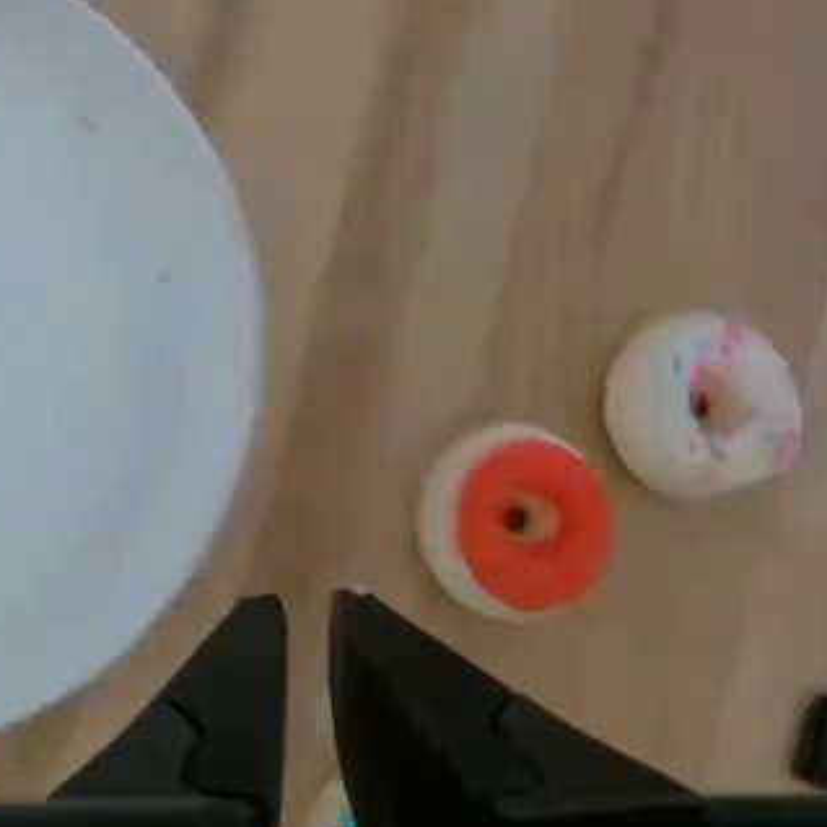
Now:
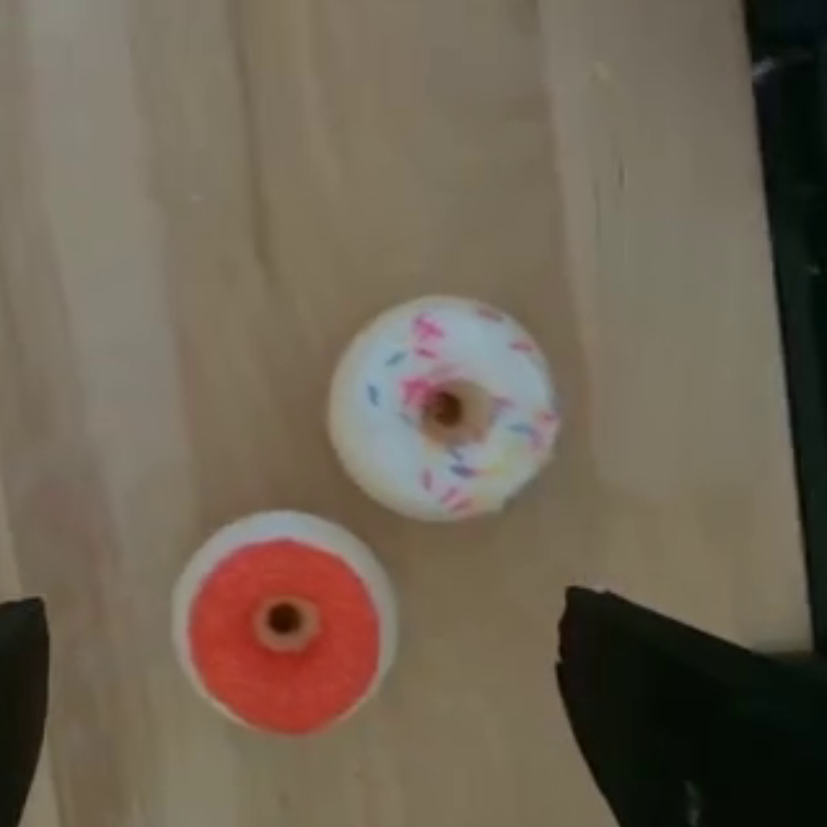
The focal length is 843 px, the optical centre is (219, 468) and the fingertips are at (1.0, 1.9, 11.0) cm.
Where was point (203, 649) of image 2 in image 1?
[468, 512]
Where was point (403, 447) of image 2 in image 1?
[680, 414]
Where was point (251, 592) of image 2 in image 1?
[521, 482]
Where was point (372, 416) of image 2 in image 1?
[667, 379]
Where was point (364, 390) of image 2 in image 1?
[670, 357]
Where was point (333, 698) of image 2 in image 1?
[555, 592]
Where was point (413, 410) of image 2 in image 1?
[691, 391]
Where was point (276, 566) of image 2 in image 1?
[549, 467]
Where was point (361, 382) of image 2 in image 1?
[668, 351]
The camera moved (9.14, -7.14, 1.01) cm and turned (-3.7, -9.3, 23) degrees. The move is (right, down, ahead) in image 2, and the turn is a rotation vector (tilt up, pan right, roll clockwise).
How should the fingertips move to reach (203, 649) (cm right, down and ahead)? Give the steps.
Same point in image 1: (468, 512)
Lens distortion: small
Corrected for the turn = (468, 512) rotated by (3.7, 9.3, -23) degrees = (609, 324)
Disparity in x = 609 - 203 = 406 px
Pixels from centre = 609 - 219 = 390 px
Depth = (focal length · move right - pixels from centre · move ahead) / disparity = (843 · 9.14 - 390 · 1.01) / 406 = (7705.02 - 393.9) / 406 = 7311.12 / 406 = 18.0 cm
Right of the camera = (x - centre x) · depth / focal length = (203 - 219) · 18.0 / 843 = -0.3 cm
Down from the camera = (y - centre y) · depth / focal length = (649 - 468) · 18.0 / 843 = 3.9 cm
From the fingertips = (right, down, depth) - fingertips = (-0.3, 3.9, 18.0) - (1.0, 1.9, 11.0) = (-1.3, 2.0, 7.0) cm
Would the fingertips close on that exact spot? no
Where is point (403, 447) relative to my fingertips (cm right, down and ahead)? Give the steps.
Same point in image 1: (680, 414)
Lens distortion: small
Corrected for the turn = (680, 414) rotated by (3.7, 9.3, -23) degrees = (802, 124)
Disparity in x = 802 - 403 = 399 px
Pixels from centre = 802 - 219 = 583 px
Depth = (focal length · move right - pixels from centre · move ahead) / disparity = (843 · 9.14 - 583 · 1.01) / 399 = (7705.02 - 588.83) / 399 = 7116.19 / 399 = 17.8 cm
Right of the camera = (x - centre x) · depth / focal length = (403 - 219) · 17.8 / 843 = 3.9 cm
Down from the camera = (y - centre y) · depth / focal length = (447 - 468) · 17.8 / 843 = -0.4 cm
From the fingertips = (right, down, depth) - fingertips = (3.9, -0.4, 17.8) - (1.0, 1.9, 11.0) = (2.9, -2.3, 6.8) cm
Would the fingertips close on that exact spot? no
